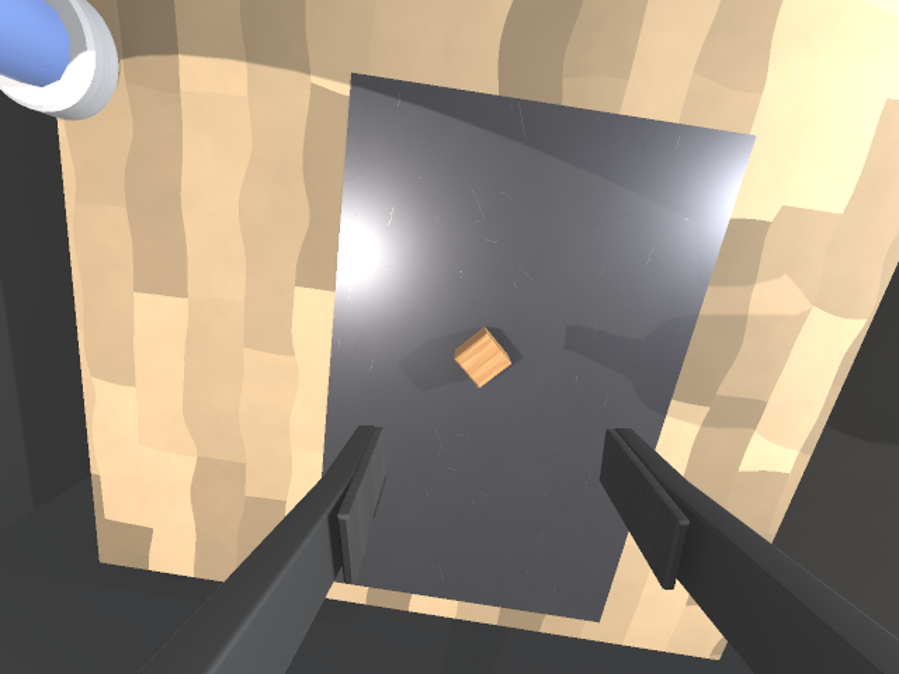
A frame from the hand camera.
The surface at (614,374) sideways from the fingers: how far, in cm?

13.0 cm to the right

how much do we shift the wrist sideways to center the fingers on the surface at (104,295)
Give it in cm.

32.1 cm to the left

Gripper needs to go left or right to reach the surface at (783,391)?

Right

In gripper-forward terms, how far away is the block seen at (482,357) from the tips, in cm?

18.2 cm

How far should I advance the hand so its fingertips are level with the surface at (783,391), in cm?

20.9 cm

